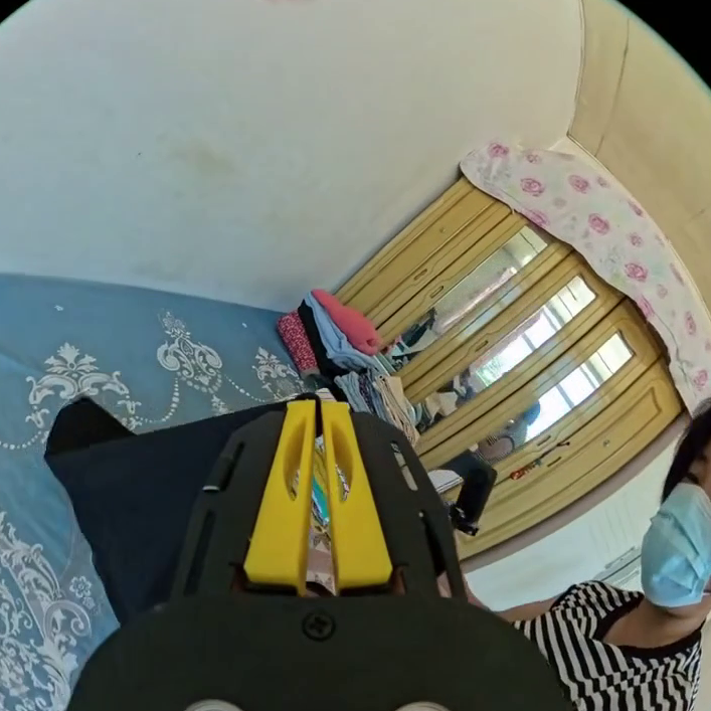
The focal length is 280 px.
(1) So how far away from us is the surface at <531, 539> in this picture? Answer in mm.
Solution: About 1219 mm
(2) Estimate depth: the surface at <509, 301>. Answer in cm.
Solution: About 142.1 cm
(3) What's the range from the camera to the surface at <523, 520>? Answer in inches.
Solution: About 51.9 in
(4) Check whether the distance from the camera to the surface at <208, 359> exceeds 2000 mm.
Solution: No
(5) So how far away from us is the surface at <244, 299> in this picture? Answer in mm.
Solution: About 1348 mm
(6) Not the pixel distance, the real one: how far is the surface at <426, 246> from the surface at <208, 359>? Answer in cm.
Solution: About 131.5 cm
